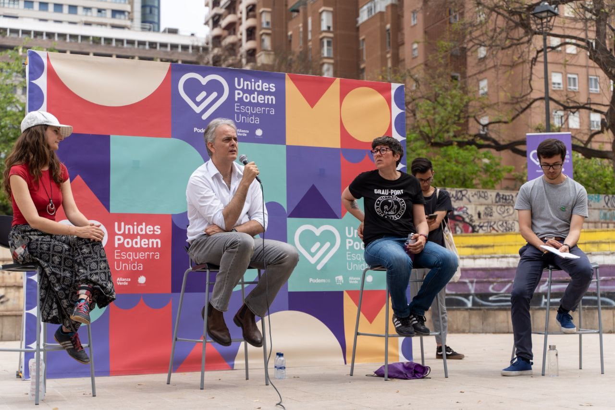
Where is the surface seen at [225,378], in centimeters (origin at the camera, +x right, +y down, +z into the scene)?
(-69, 145, 623)

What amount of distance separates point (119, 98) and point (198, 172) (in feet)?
4.68

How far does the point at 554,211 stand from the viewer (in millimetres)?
6297

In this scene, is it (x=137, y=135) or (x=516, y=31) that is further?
(x=516, y=31)

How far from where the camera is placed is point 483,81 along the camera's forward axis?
42844 millimetres

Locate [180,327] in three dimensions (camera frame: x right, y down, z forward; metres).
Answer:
(-1.15, 1.11, 6.77)

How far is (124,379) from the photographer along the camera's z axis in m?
6.14

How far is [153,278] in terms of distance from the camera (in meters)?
6.66

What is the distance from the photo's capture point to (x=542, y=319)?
12.2 metres

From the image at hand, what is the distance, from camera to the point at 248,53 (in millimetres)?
71625

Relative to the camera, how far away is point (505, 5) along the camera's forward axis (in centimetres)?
2070

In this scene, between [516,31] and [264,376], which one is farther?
[516,31]

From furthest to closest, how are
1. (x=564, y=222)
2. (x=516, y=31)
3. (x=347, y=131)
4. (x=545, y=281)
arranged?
(x=516, y=31)
(x=545, y=281)
(x=347, y=131)
(x=564, y=222)

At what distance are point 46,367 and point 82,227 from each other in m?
1.68

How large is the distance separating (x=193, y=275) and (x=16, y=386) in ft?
5.83

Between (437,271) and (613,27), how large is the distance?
16.9 meters

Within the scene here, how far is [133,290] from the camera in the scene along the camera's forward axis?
6.57 meters

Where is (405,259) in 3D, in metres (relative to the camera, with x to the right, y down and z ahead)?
(0.76, 0.43, 5.80)

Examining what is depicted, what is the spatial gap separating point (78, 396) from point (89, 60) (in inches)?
117

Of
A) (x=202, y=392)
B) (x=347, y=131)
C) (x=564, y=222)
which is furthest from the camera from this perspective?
(x=347, y=131)

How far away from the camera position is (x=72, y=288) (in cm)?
504

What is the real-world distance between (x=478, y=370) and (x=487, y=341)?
447cm

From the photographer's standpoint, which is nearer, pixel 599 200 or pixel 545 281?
pixel 545 281
